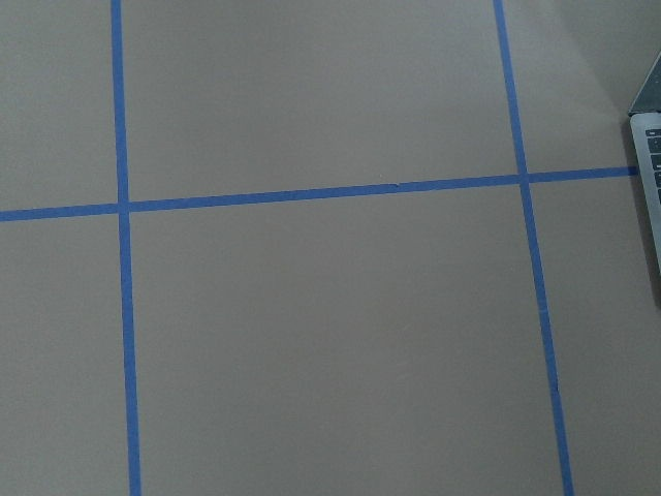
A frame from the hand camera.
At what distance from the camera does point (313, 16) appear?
Approx. 505 mm.
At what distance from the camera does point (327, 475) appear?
Approx. 450 mm.
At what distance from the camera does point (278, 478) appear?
Approx. 446 mm.
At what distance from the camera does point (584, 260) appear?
Approx. 494 mm.
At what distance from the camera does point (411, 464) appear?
Approx. 457 mm.
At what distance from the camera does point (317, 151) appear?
Approx. 488 mm.
